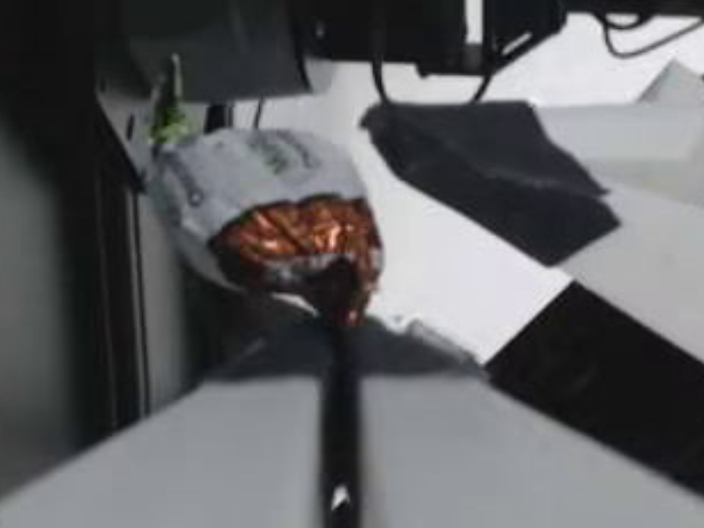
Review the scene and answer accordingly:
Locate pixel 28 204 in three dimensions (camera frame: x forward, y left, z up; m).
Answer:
(0.557, 0.123, 0.023)

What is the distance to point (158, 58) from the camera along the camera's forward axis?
59.4 centimetres

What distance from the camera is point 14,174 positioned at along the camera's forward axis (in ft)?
1.781

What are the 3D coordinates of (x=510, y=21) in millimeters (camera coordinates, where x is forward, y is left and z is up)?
(569, -62, 94)

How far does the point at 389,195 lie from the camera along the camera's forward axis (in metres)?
0.919

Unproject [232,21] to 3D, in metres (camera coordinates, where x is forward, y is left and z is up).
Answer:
(0.574, 0.047, 0.095)

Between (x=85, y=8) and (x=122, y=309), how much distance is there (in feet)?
0.478

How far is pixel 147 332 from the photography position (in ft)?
2.137

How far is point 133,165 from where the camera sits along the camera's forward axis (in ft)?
1.970

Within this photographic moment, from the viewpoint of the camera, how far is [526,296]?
92.4 cm

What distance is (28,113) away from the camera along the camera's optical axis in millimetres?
553

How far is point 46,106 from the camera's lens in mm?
569

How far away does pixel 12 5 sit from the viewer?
53.3cm
